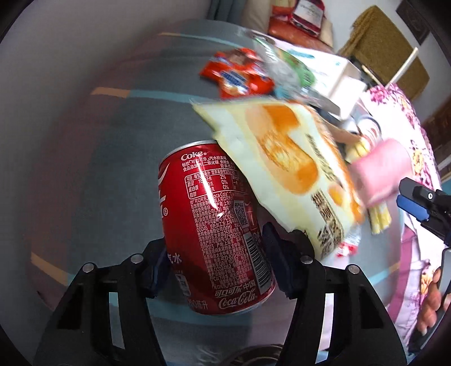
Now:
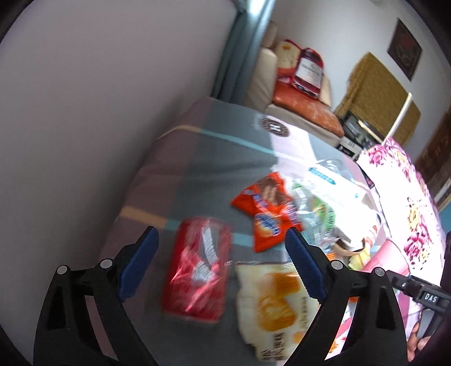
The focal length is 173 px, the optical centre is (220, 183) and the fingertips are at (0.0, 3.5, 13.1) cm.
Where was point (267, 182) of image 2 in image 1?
[234, 51]
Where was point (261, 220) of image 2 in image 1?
[226, 78]
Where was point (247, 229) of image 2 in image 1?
[213, 93]
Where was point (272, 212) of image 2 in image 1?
[237, 69]
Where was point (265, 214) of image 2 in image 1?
[230, 71]
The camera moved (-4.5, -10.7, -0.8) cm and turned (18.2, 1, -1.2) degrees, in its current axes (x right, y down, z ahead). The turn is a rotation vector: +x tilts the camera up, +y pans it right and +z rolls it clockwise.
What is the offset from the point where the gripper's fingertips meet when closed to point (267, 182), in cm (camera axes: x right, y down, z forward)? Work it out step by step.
In image 1: (234, 51)
Lens distortion: too large to triangulate
Estimated depth ≈ 23.5 cm
Right of the camera = (x - centre x) * depth / focal length = (267 - 220) * 23.5 / 173 = 6.4 cm
Down from the camera = (y - centre y) * depth / focal length = (182 - 183) * 23.5 / 173 = -0.1 cm
Offset = (right, down, depth) - fingertips = (6.4, -0.1, 23.5) - (0.0, 3.5, 13.1) = (6.4, -3.6, 10.4) cm
Is that point where the fingertips would close? no
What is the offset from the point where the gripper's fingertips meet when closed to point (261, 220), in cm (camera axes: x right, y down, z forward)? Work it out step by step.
In image 1: (226, 78)
Lens distortion: too large to triangulate
Estimated depth ≈ 20.8 cm
Right of the camera ≈ 5.1 cm
Down from the camera ≈ 4.7 cm
Offset = (right, down, depth) - fingertips = (5.1, 4.7, 20.8) - (0.0, 3.5, 13.1) = (5.1, 1.2, 7.7) cm
Is that point where the fingertips would close? no
